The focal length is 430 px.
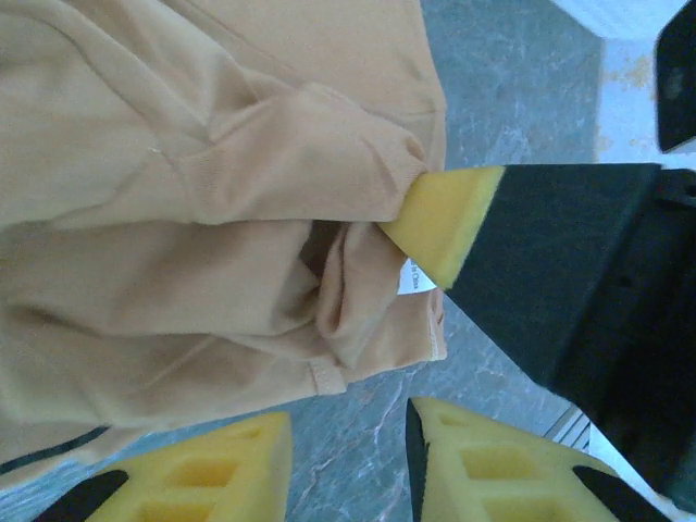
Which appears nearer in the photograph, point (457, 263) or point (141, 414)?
point (457, 263)

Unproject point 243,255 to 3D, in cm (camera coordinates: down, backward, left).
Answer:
(-0.2, -12.9, 3.0)

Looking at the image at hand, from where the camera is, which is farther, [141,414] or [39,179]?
[141,414]

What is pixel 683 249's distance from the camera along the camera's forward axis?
0.306ft

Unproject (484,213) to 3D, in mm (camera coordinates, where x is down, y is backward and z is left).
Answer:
(-12, -106, -35)

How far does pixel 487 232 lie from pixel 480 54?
8.38 inches

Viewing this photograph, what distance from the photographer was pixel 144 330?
0.401 feet

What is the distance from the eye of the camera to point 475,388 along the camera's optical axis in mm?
330

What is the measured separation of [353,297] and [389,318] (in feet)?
0.327

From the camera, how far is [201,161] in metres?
0.113

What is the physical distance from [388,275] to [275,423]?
0.067m

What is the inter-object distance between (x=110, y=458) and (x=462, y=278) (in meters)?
0.134

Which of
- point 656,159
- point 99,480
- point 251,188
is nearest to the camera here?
point 99,480

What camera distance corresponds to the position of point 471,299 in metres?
0.107

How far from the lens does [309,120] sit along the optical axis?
116 millimetres

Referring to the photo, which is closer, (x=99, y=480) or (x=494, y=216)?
(x=99, y=480)

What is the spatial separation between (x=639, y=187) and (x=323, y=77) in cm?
13.7

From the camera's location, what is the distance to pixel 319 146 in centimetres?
11.4

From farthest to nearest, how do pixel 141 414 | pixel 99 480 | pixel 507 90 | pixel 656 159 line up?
pixel 656 159 → pixel 507 90 → pixel 141 414 → pixel 99 480

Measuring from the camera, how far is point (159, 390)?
142 mm

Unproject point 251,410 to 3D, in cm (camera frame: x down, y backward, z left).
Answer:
(6.3, -18.2, 3.9)

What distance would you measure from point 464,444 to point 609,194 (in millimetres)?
66

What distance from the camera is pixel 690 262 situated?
92 millimetres
